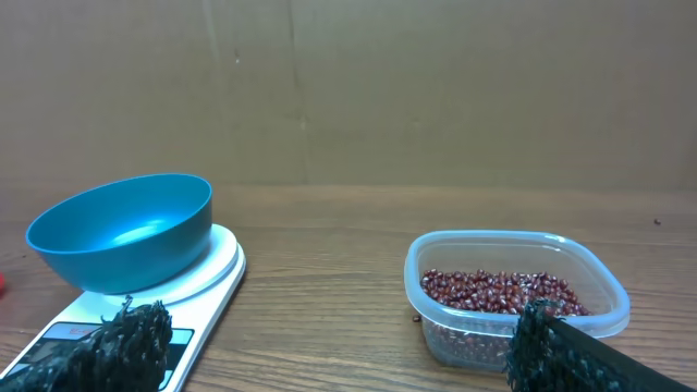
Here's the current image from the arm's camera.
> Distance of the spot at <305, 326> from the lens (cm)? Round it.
34 cm
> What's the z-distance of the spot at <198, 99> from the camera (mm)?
614 mm
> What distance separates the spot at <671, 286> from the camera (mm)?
362 mm
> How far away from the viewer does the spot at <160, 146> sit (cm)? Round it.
67 cm
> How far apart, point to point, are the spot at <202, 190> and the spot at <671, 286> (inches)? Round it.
20 in
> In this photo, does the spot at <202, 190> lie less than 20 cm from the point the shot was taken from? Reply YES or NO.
NO
